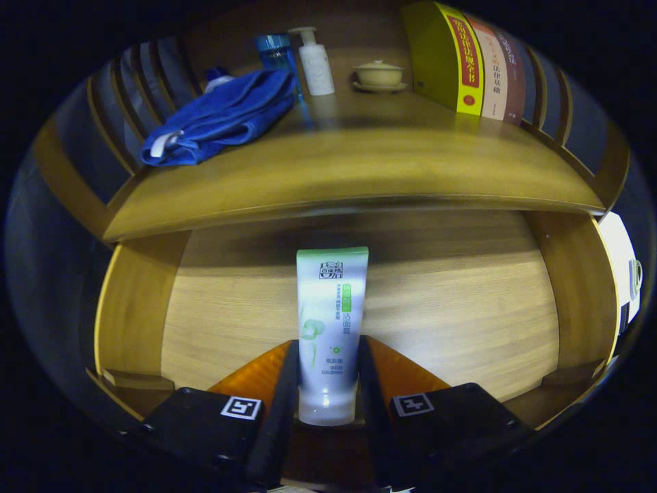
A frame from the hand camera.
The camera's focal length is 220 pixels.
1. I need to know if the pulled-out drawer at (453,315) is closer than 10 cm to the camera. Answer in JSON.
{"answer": false}
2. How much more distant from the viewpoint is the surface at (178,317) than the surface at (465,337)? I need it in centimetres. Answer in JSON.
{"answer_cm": 5.2}
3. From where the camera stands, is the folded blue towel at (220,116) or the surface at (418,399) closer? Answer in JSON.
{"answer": "surface at (418,399)"}
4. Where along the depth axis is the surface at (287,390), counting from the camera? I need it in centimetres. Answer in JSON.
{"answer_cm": 7.6}
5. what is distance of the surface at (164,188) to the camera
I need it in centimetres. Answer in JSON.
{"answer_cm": 17.5}
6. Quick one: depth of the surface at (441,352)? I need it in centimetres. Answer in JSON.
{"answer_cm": 20.5}
